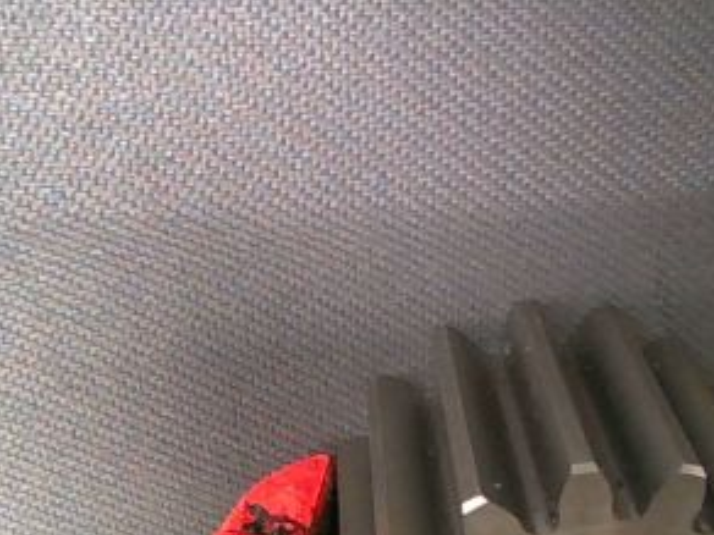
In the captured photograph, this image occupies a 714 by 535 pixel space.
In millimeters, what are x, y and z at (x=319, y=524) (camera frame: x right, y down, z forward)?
(-3, 22, 84)

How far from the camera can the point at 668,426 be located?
75 mm

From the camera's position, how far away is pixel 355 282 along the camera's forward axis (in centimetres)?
9.3

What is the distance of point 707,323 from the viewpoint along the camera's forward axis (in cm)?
9.7

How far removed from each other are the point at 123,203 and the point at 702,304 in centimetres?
5.9

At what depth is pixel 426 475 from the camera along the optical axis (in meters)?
0.08

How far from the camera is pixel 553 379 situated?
80mm

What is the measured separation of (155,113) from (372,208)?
0.02m

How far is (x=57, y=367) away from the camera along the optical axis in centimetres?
9.7

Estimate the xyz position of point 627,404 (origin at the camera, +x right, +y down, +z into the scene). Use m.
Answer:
(0.023, 0.012, 0.079)

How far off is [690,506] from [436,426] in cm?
2.5

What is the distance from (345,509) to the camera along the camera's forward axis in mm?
85

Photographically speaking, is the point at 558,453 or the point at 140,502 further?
the point at 140,502

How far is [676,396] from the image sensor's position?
3.34 inches

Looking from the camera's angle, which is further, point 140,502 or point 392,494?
point 140,502

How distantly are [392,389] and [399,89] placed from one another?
29 mm

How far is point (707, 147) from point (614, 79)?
12mm

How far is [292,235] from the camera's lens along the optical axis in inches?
3.57

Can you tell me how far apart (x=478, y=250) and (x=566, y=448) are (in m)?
0.03

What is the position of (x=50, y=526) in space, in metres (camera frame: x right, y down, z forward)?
(-0.032, 0.027, 0.106)
